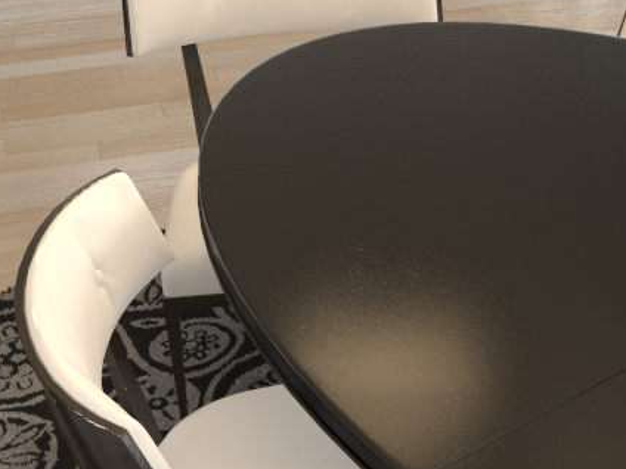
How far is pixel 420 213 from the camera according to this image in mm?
1924

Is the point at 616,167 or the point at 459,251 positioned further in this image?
the point at 616,167

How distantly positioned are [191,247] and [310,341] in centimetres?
89

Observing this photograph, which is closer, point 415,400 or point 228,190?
point 415,400

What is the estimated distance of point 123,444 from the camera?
149 centimetres

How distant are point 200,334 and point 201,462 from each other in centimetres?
102

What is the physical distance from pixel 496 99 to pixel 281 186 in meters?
0.44

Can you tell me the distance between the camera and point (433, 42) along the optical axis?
95.6 inches

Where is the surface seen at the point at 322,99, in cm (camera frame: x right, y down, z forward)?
(2, -22, 225)

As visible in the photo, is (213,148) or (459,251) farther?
(213,148)

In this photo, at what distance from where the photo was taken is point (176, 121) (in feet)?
12.9

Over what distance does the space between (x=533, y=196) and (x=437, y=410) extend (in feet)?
1.72

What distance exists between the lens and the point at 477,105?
221cm

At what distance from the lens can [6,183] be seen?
12.0 feet

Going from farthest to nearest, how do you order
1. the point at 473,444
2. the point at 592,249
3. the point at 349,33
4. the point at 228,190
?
the point at 349,33, the point at 228,190, the point at 592,249, the point at 473,444

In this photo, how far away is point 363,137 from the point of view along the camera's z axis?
2.13 metres

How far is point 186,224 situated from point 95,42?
199 cm

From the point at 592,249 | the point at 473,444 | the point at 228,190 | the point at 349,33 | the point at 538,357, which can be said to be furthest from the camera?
the point at 349,33

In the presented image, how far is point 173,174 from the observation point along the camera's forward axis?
367 centimetres

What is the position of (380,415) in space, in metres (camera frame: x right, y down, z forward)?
(0.08, 0.21, 1.53)

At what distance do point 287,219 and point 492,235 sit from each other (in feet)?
0.97

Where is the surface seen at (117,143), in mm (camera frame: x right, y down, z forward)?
(-545, -244, 3833)

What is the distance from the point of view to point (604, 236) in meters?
1.85
